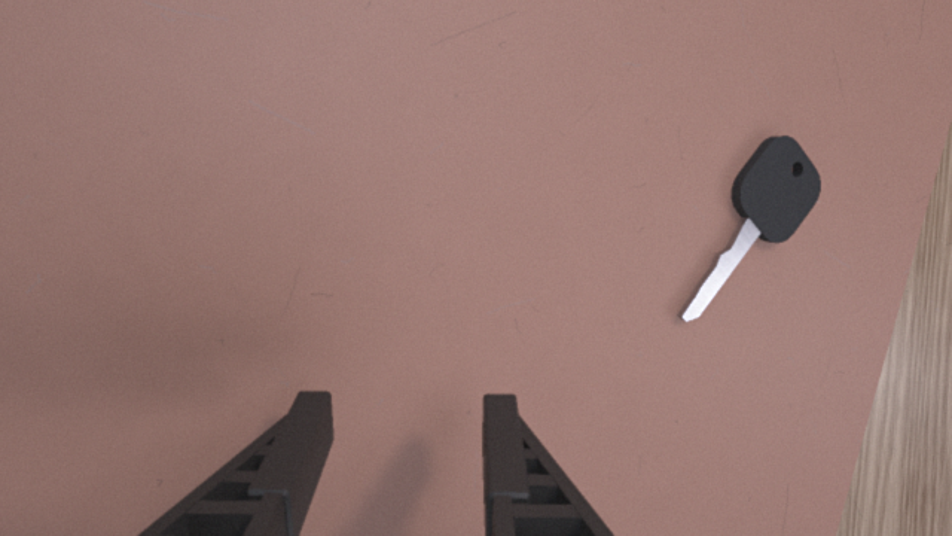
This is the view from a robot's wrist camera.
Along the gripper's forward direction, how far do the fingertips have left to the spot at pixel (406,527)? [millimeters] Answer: 14 millimetres
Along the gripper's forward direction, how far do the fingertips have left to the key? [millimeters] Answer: 54 millimetres
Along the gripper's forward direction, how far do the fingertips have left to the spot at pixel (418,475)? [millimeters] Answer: 17 millimetres
